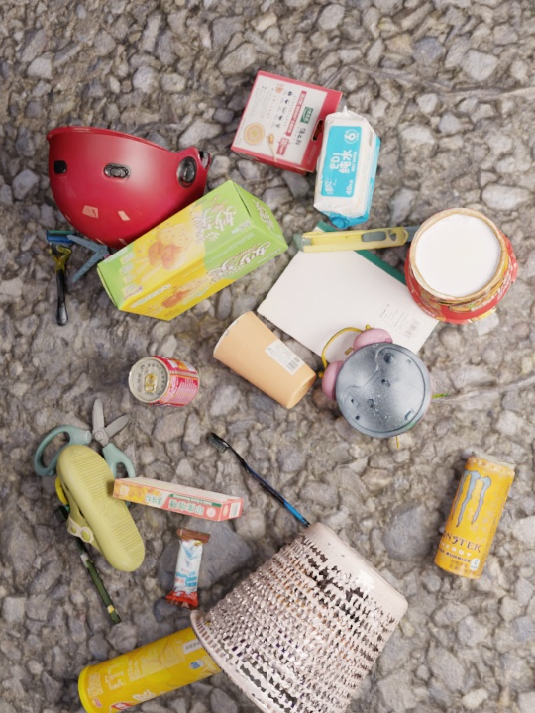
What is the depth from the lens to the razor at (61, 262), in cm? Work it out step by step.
Opposite edges: (54, 229), (66, 324)
Real size across the view ≈ 14.0 cm
Apparent size = sqrt((66 - 54)^2 + (324 - 229)^2) = 96 px
Focal length ≈ 910 px
Depth = focal length * real size / apparent size = 910 * 14.0 / 96 = 132.7 cm
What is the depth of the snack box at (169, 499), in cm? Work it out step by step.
Opposite edges: (112, 484), (240, 512)
Real size across the view ≈ 17.4 cm
Apparent size = sqrt((240 - 112)^2 + (512 - 484)^2) = 131 px
Depth = focal length * real size / apparent size = 910 * 17.4 / 131 = 120.9 cm
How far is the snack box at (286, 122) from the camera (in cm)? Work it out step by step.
Opposite edges: (300, 81), (271, 165)
Real size across the view ≈ 12.0 cm
Apparent size = sqrt((300 - 271)^2 + (165 - 81)^2) = 89 px
Depth = focal length * real size / apparent size = 910 * 12.0 / 89 = 122.7 cm
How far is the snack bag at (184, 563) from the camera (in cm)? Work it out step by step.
Opposite edges: (194, 530), (181, 606)
Real size across the view ≈ 10.4 cm
Apparent size = sqrt((194 - 181)^2 + (606 - 530)^2) = 77 px
Depth = focal length * real size / apparent size = 910 * 10.4 / 77 = 122.9 cm
